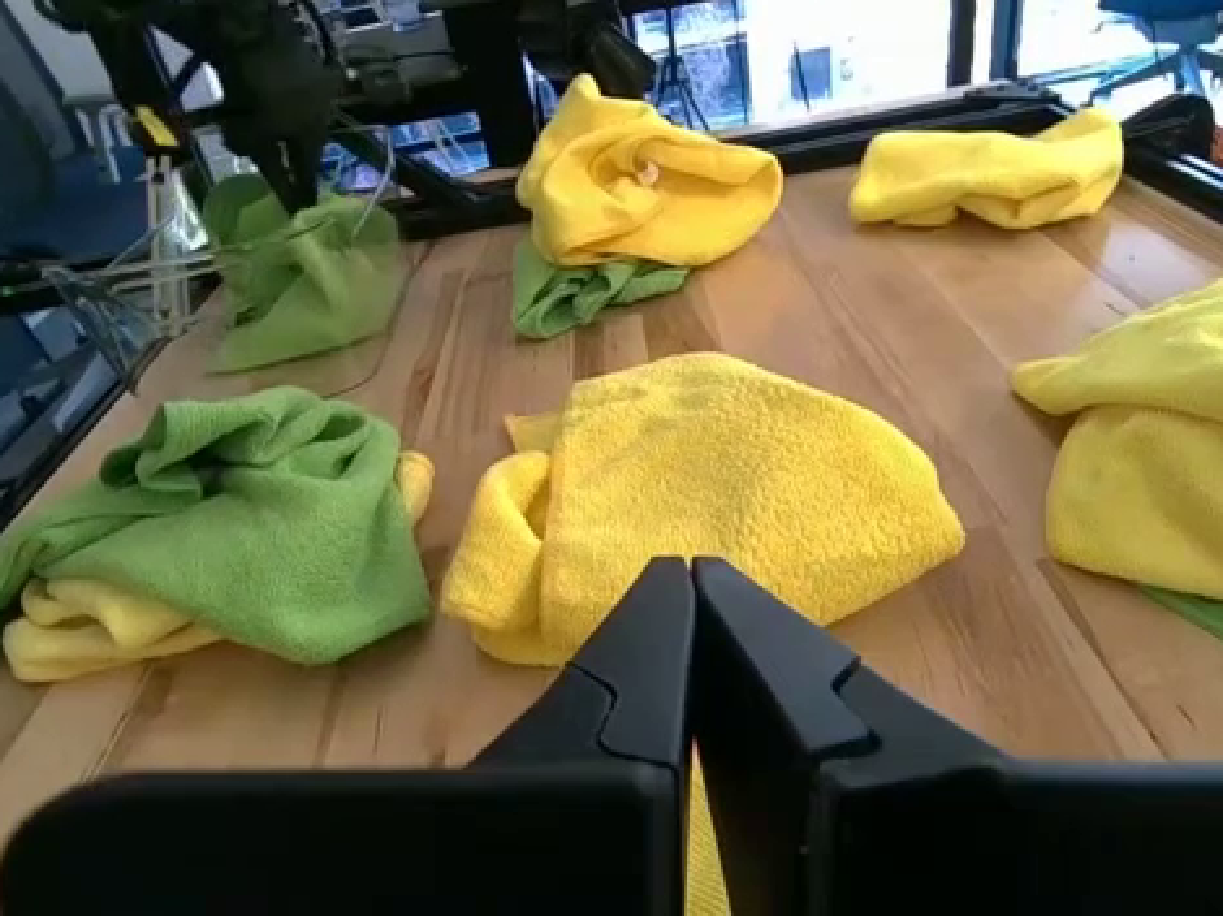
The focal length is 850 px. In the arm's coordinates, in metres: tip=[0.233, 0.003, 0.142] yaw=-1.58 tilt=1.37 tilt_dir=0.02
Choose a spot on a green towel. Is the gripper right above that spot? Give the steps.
Green towel: at (240, 521)
Going straight down, the gripper lands: below the image
Gap right in the image ≈ -0.183 m
Gap up in the image ≈ 0.187 m
Image right, in the arm's axes = (cos(yaw), sin(yaw)) = (cos(-1.58), sin(-1.58)) = (-0.009, -1.000)
Image up, in the arm's axes = (-sin(yaw), cos(yaw)) = (1.000, -0.009)
Move = gap right × image right + gap up × image up = -0.183 × (-0.009, -1.000) + 0.187 × (1.000, -0.009) = (0.189, 0.181) m
Goal = tip + move = (0.233, 0.003) + (0.189, 0.181) = (0.422, 0.184) m
Length of the move = √(0.189² + 0.181²) = 0.262 m
Lined up (within 0.02 m)? 0.262 ≥ 0.02, so no
